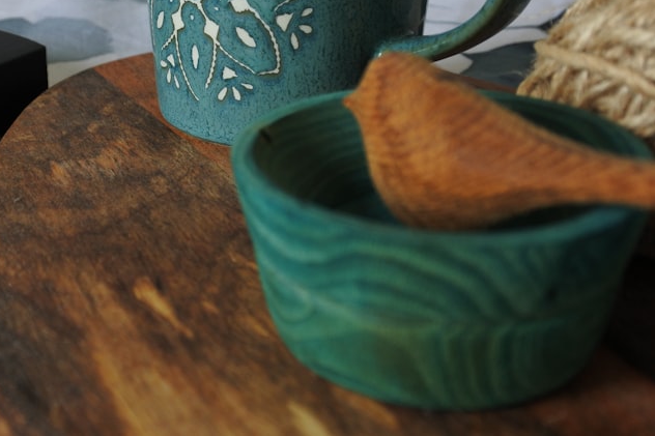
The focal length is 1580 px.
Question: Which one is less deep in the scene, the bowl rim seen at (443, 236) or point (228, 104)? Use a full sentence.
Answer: Between the bowl rim seen at (443, 236) and point (228, 104), the one more in the foreground is the bowl rim seen at (443, 236).

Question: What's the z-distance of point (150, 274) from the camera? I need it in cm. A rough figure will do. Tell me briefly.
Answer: Along the camera's viewing axis, point (150, 274) is 39 cm out.

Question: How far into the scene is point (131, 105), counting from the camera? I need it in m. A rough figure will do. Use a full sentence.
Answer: From where the picture was taken, point (131, 105) is about 0.49 m away.

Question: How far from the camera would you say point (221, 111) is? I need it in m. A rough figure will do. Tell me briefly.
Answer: Point (221, 111) lies at roughly 0.46 m from the camera.

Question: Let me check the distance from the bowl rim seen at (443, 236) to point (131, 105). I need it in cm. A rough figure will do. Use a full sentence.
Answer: The bowl rim seen at (443, 236) and point (131, 105) sit about 18 cm from each other.

